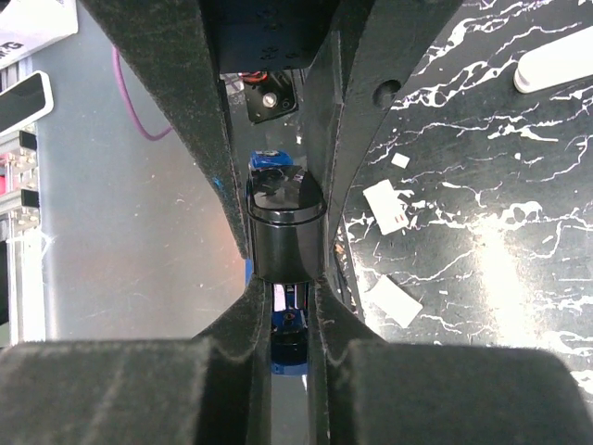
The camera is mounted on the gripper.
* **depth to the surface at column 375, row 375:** 4 centimetres.
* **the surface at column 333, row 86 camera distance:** 11 centimetres.
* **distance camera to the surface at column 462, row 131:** 40 centimetres.
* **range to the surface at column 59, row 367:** 3 centimetres.
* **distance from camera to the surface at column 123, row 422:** 3 centimetres.
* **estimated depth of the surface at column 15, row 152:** 65 centimetres.
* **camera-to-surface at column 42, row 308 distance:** 60 centimetres.
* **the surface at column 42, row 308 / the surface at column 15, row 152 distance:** 29 centimetres.
